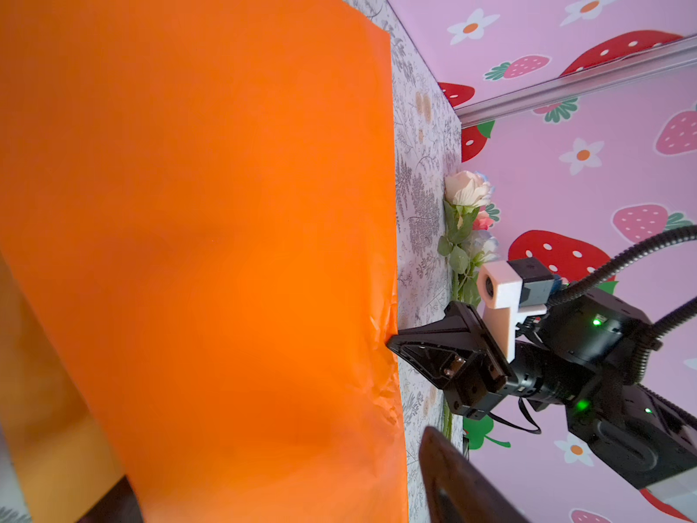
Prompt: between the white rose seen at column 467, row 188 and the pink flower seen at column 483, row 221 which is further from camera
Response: pink flower

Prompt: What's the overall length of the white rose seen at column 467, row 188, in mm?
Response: 83

